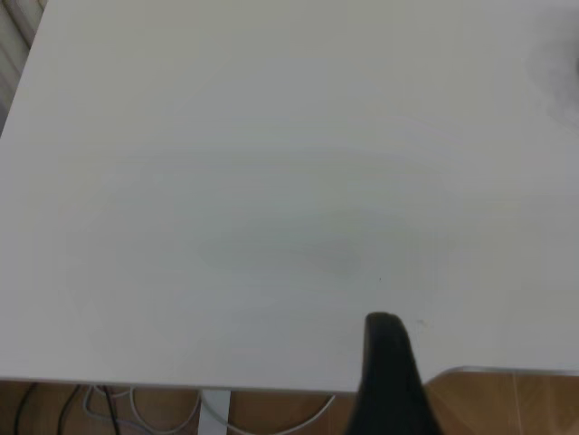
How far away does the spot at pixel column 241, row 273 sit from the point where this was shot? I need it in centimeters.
48.9 centimeters.

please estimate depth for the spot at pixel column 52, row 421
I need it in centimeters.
130.2 centimeters.

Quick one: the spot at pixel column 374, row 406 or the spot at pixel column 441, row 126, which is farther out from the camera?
The spot at pixel column 441, row 126.

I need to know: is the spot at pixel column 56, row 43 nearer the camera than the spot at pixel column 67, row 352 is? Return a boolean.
False

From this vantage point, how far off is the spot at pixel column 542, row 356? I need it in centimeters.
45.0 centimeters.

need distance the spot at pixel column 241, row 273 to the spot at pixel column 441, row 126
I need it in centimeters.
24.7 centimeters.

